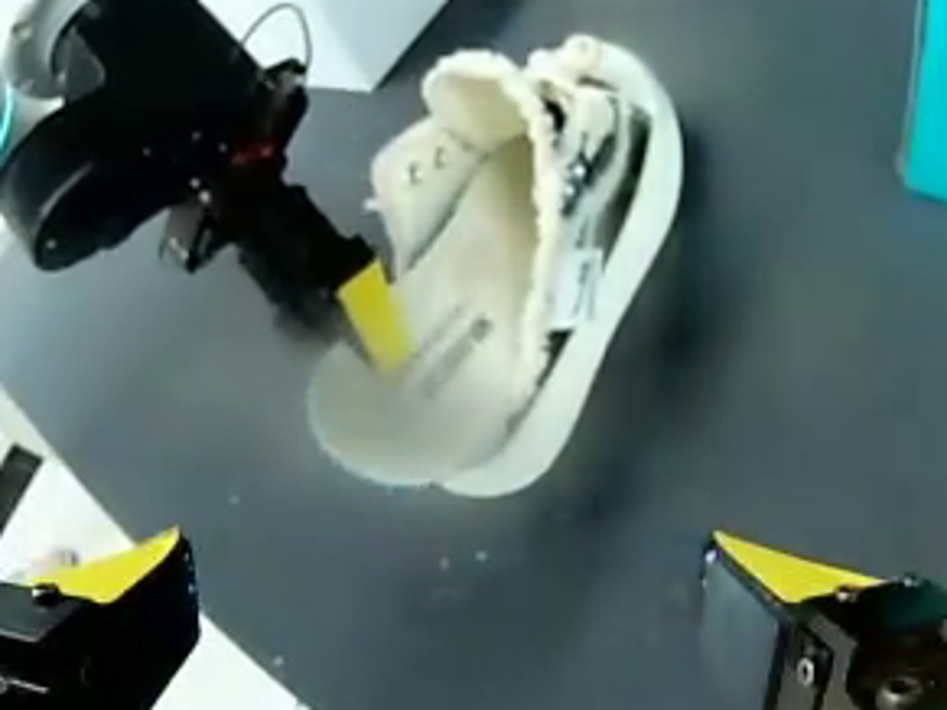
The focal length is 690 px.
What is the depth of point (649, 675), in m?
0.242
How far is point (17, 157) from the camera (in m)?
0.201
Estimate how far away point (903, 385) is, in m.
0.260
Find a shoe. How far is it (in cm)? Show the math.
Location: (509, 216)
Edge pixels: (372, 206), (619, 323)
Size in the image = sqrt((619 - 372)**2 + (323 - 206)**2) = 273 px
Physical size ~ 12.4 cm
Depth = focal length * physical size / size in the image = 690 * 12.4 / 273 = 31.3 cm
